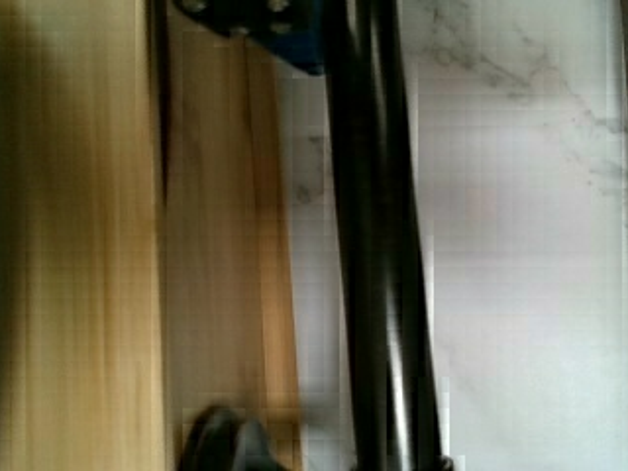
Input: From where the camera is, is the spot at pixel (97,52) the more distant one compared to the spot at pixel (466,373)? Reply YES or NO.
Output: NO
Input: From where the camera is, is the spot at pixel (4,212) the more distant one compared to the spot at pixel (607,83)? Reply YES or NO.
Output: NO
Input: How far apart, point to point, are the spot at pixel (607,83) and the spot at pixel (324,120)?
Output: ~4.4 inches
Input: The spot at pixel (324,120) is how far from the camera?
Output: ~9.7 inches
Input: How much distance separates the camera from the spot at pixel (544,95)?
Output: ~9.1 inches
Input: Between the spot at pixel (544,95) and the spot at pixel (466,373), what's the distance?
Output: ~4.4 inches
